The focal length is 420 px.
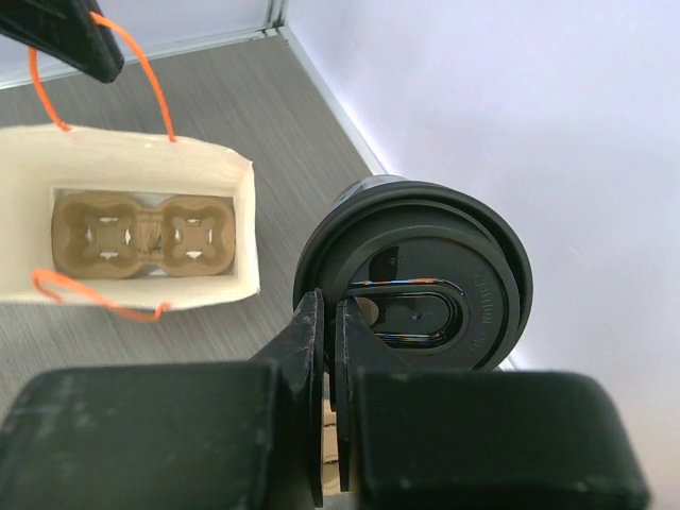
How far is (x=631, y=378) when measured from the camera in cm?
54.3

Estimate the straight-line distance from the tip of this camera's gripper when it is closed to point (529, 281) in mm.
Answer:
72

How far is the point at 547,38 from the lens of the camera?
461 mm

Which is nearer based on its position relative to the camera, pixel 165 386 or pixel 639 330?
pixel 165 386

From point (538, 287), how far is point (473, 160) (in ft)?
0.68

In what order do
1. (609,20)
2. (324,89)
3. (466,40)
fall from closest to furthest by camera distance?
(609,20) → (466,40) → (324,89)

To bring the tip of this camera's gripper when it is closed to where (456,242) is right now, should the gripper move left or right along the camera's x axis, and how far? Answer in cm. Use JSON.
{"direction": "right", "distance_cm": 4.1}

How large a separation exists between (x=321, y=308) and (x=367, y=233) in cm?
3.0

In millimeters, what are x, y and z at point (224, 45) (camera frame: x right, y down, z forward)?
(-217, -389, 767)

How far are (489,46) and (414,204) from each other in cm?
47.8

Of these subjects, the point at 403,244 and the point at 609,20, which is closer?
the point at 403,244

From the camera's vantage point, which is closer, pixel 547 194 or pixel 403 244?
pixel 403 244

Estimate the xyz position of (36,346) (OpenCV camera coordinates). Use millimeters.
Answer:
(-372, 113, 502)

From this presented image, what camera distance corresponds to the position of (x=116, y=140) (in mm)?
338

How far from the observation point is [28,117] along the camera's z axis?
1.981ft

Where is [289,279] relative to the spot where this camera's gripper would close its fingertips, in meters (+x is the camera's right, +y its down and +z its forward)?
(-0.076, 0.021, 0.483)

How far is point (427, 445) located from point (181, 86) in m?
0.79

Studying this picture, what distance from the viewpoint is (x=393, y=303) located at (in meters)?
0.15

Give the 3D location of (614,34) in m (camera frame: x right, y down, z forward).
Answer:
(0.272, -0.219, 0.411)

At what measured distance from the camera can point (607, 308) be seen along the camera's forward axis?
0.53m

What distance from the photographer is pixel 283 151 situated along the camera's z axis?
716 mm

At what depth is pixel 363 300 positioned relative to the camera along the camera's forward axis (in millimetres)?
145

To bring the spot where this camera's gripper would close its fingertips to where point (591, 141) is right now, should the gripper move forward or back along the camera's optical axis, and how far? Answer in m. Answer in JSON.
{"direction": "forward", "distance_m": 0.318}

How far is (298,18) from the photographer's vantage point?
0.81 metres

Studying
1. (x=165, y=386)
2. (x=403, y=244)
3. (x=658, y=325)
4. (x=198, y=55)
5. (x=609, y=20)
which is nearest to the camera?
(x=165, y=386)

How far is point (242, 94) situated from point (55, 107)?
28.8cm

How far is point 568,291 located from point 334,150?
44.3cm
